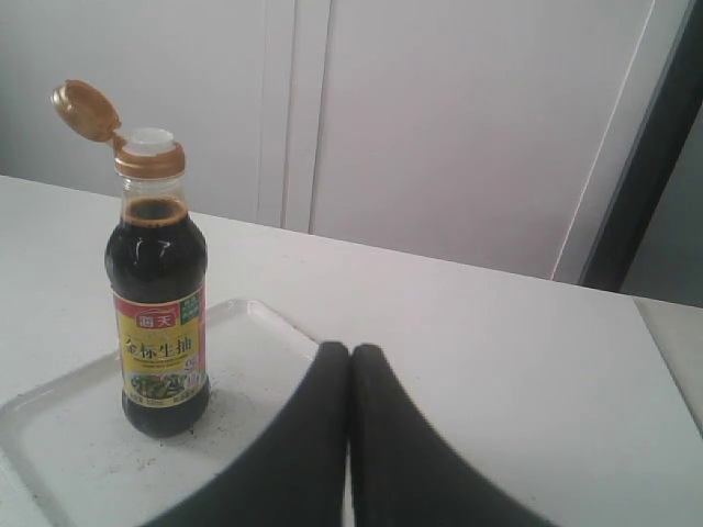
1. How far from the camera would you say pixel (261, 93) is? Give it in millimeters. No need to be exact.
Approximately 1110 mm
2. Estimate the distance between the camera and pixel (259, 175). Give it in millimeters. No need to be exact.
Approximately 1196 mm
3. Range to pixel (500, 486)? Give it in millimeters. No need to be exact.
Approximately 425 mm
4. What's the distance to pixel (591, 133) from the camera position? Give it in millimeters. No need to be exact.
Approximately 989 mm
5. Could you check if pixel (240, 153) is closer to the camera than 600 mm? (Y/N)
N
6. Estimate how far from the lens pixel (526, 166) is. Give it in millimeters. No need to be exact.
Approximately 1041 mm
7. Depth to pixel (32, 19), please. Give it in millimeters. No need to be exact.
Approximately 1128 mm
